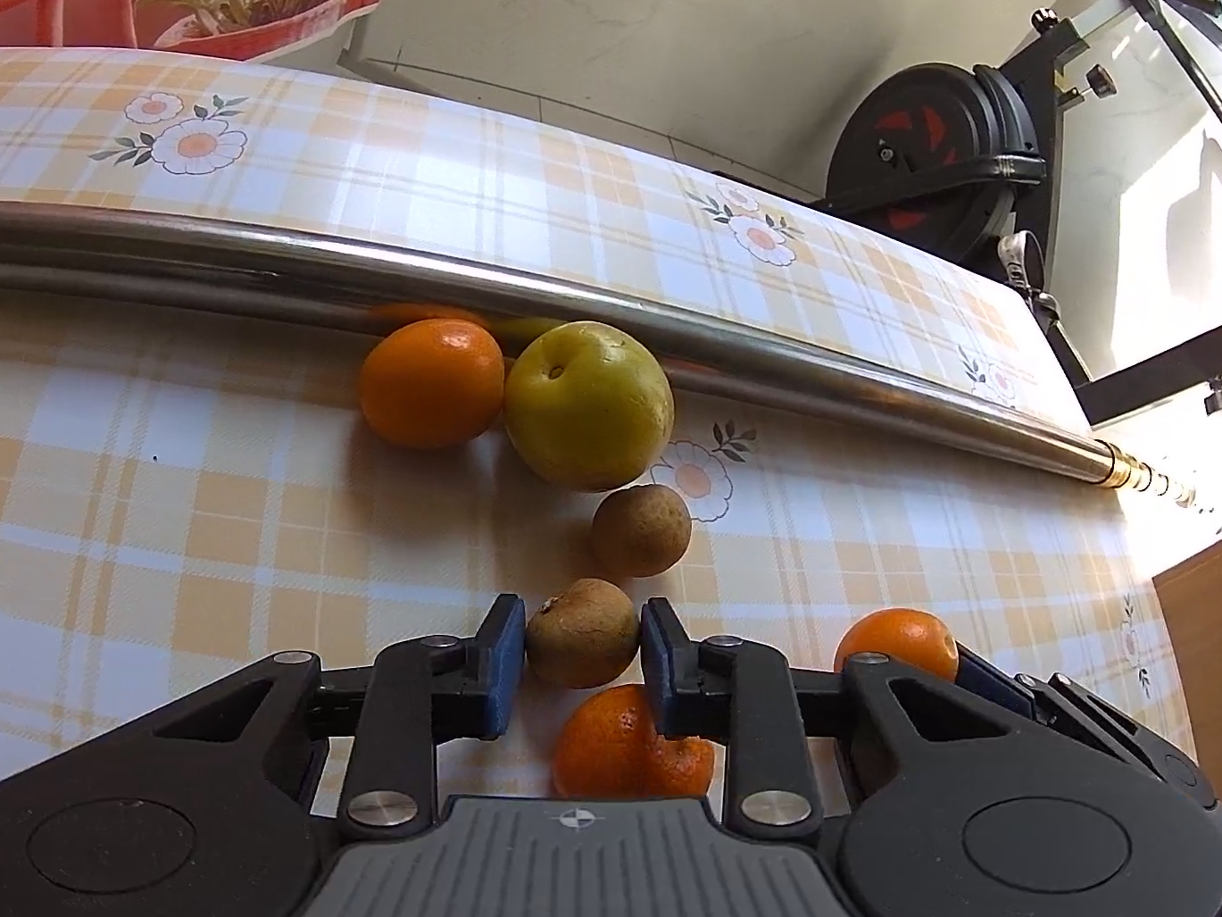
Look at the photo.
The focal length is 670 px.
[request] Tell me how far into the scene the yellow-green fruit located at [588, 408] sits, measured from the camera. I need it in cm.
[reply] 17 centimetres
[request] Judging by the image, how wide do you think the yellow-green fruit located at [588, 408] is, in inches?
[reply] 2 inches
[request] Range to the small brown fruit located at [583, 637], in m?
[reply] 0.14 metres
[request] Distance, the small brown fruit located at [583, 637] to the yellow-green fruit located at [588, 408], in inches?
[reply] 2 inches
